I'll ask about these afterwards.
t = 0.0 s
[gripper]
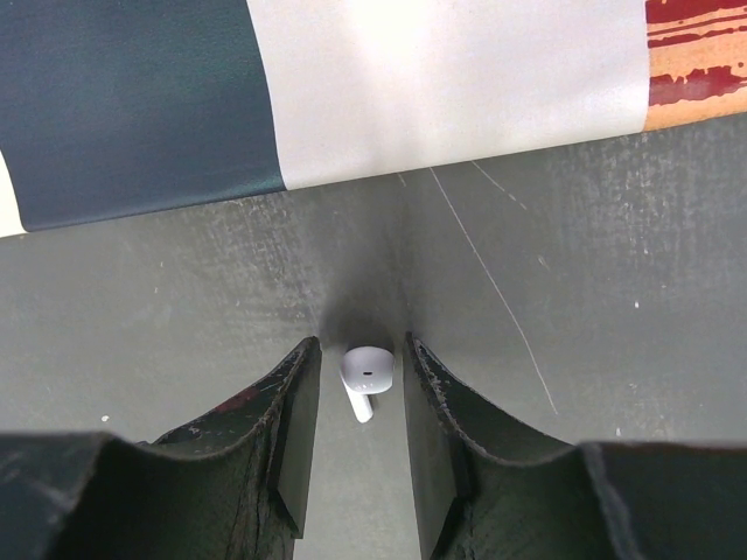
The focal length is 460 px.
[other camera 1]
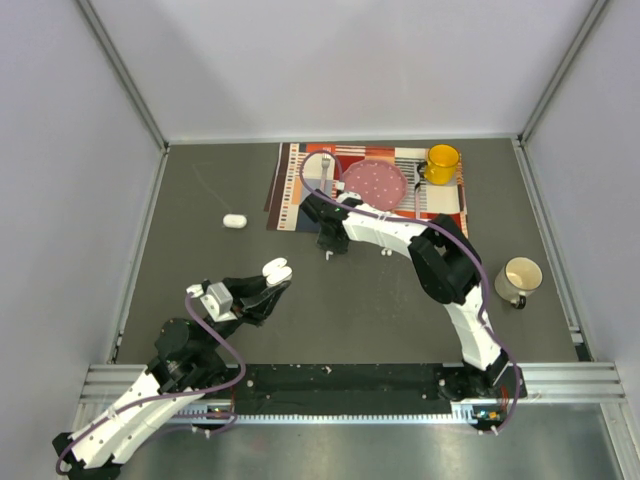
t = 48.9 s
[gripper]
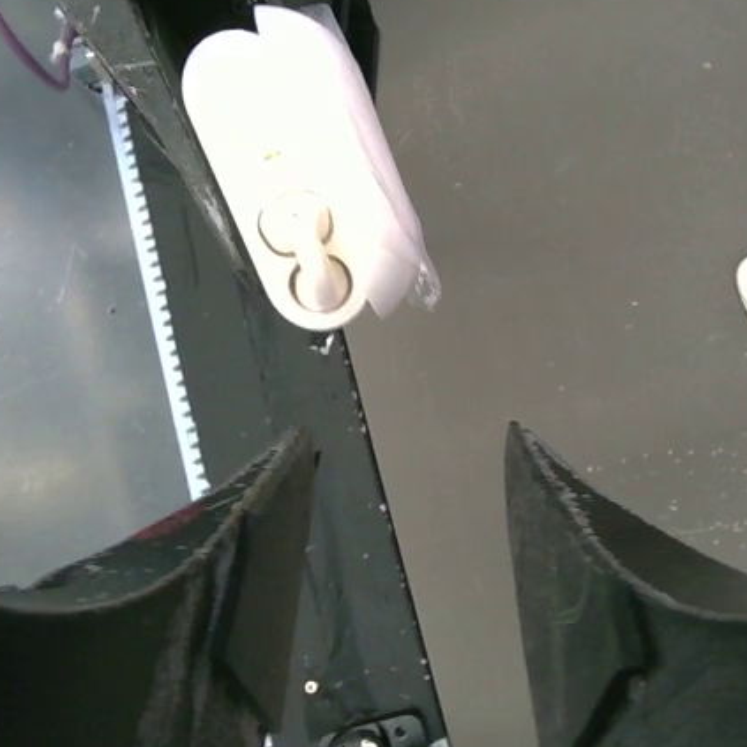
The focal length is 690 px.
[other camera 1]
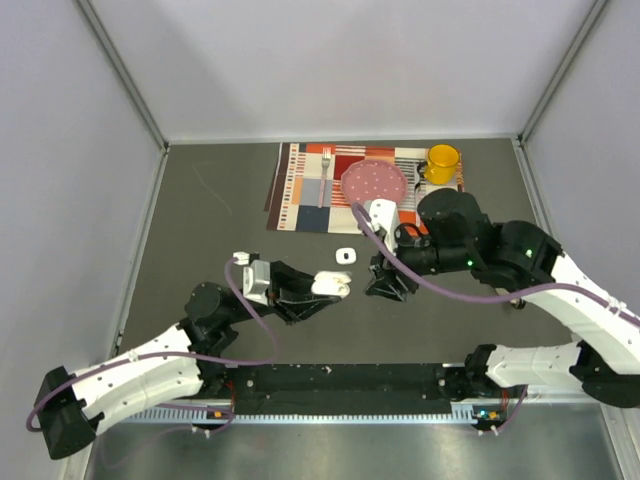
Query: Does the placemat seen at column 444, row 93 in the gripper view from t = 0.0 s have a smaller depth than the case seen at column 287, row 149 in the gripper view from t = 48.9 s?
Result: yes
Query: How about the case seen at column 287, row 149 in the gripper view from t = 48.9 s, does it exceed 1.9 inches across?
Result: no
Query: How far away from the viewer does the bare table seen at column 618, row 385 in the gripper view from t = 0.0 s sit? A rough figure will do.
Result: approximately 6 inches
